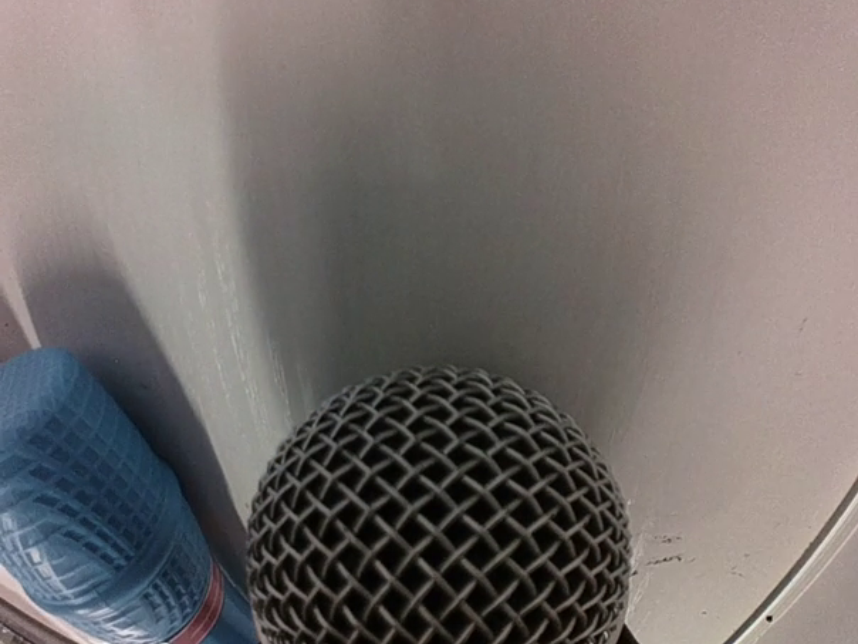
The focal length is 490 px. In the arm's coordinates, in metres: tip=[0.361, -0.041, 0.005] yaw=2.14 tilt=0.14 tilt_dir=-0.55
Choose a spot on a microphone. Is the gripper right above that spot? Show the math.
Microphone: at (441, 519)
Spot straight below the gripper: (447, 538)
Offset right in the image ≈ 0.004 m
Offset up in the image ≈ 0.053 m
Image right, in the arm's axes = (cos(yaw), sin(yaw)) = (cos(2.14), sin(2.14)) = (-0.539, 0.842)
Image up, in the arm's axes = (-sin(yaw), cos(yaw)) = (-0.842, -0.539)
Move = offset right · image right + offset up · image up = 0.004 · (-0.539, 0.842) + 0.053 · (-0.842, -0.539) = (-0.047, -0.025) m
New position = tip + move = (0.361, -0.041) + (-0.047, -0.025) = (0.314, -0.066) m
Distance to move = √((-0.047)² + (-0.025)²) = 0.053 m
Lined up (within 0.02 m)? 0.053 ≥ 0.02, so no
